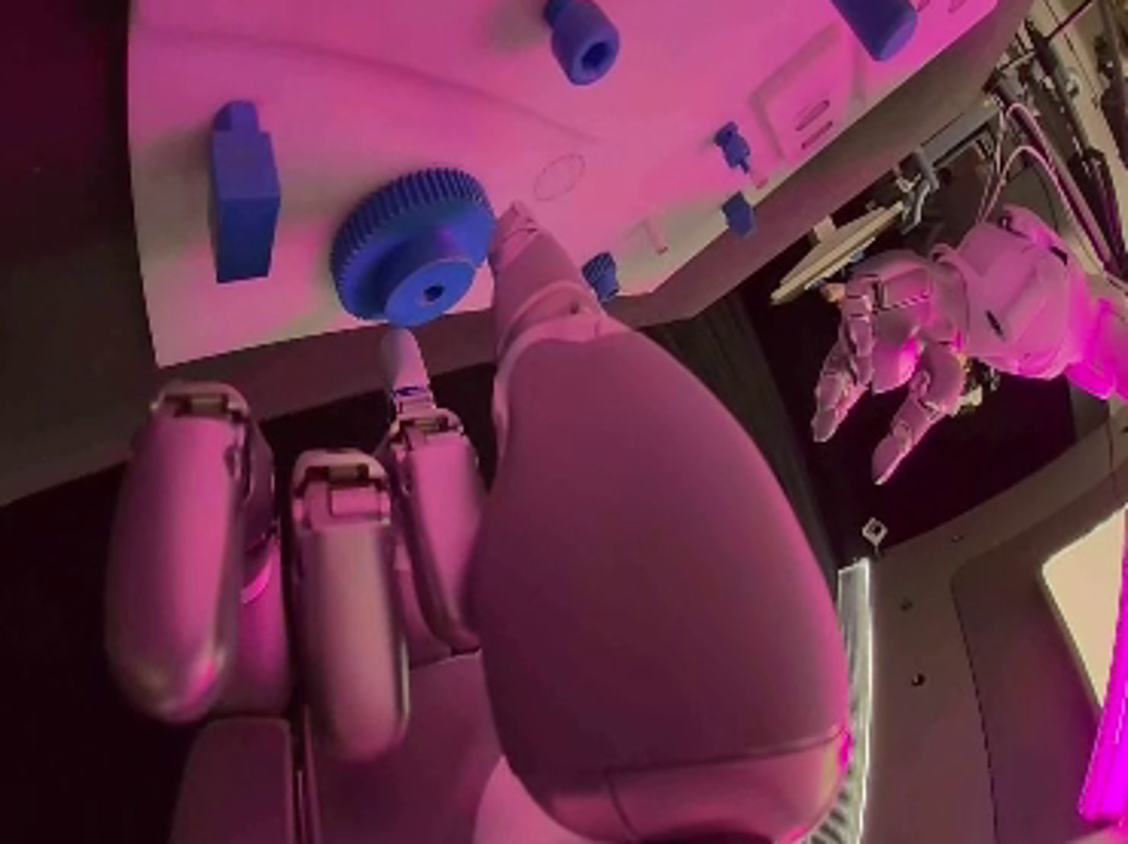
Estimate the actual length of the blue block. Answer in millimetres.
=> 30
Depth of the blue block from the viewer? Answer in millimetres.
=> 60
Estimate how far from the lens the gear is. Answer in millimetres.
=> 119
